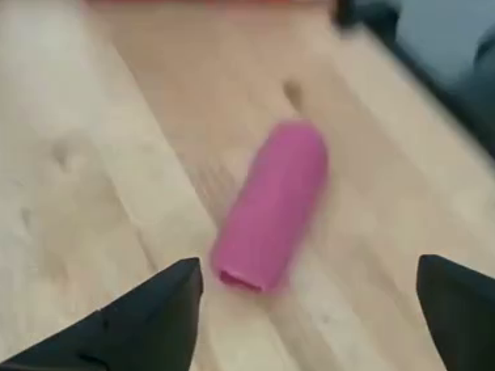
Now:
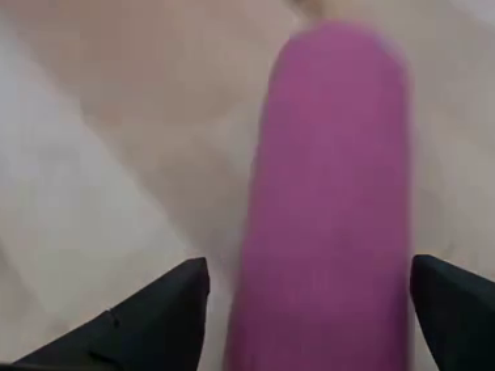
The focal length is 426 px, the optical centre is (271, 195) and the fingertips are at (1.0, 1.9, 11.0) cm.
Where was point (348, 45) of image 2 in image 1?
[299, 134]
